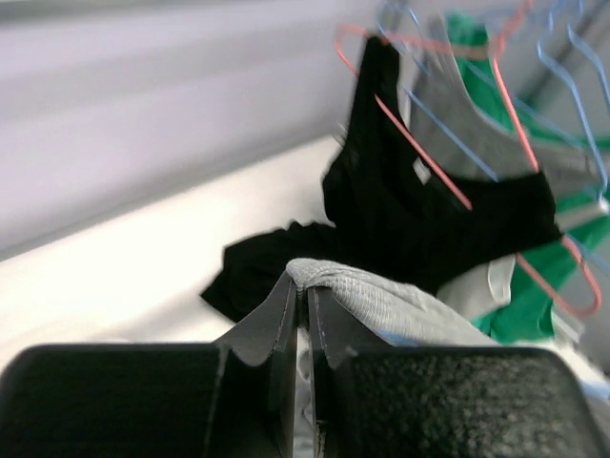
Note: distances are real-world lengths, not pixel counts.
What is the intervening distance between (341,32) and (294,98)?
0.486 ft

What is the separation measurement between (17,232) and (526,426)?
71.4 centimetres

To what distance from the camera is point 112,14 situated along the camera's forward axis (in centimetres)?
44.5

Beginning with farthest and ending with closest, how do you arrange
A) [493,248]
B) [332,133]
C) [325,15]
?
[332,133] > [325,15] > [493,248]

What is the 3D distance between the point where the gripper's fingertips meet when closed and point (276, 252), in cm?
46.0

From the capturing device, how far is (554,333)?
0.520m

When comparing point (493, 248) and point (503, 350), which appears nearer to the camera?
point (503, 350)

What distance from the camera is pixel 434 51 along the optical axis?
44.2cm

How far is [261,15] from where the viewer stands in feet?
1.871

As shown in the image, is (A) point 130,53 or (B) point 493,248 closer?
(B) point 493,248

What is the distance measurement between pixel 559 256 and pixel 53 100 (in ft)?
2.289

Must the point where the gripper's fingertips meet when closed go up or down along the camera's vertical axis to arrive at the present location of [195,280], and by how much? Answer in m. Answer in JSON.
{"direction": "down", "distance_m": 0.054}

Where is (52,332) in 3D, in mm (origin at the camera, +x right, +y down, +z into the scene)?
(-350, 134, 508)

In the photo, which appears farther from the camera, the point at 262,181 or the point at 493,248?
the point at 262,181

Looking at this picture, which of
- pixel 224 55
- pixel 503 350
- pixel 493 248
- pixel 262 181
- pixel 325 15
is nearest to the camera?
pixel 503 350

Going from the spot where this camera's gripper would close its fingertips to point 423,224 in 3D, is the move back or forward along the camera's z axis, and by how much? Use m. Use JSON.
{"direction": "forward", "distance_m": 0.287}

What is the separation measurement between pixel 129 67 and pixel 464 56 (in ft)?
1.519

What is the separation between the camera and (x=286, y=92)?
72.0 centimetres

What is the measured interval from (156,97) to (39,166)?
191 mm

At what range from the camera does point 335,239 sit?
2.105 feet

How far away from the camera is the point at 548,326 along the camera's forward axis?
0.524 meters

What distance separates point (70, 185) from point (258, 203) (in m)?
0.307

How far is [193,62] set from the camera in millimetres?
556

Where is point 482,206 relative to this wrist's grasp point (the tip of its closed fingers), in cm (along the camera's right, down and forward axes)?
(16.5, -4.4, 19.7)

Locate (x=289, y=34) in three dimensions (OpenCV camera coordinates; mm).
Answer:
(-31, -337, 627)

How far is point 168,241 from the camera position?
62.3cm

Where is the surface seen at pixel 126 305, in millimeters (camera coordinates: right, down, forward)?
(-267, 104, 547)
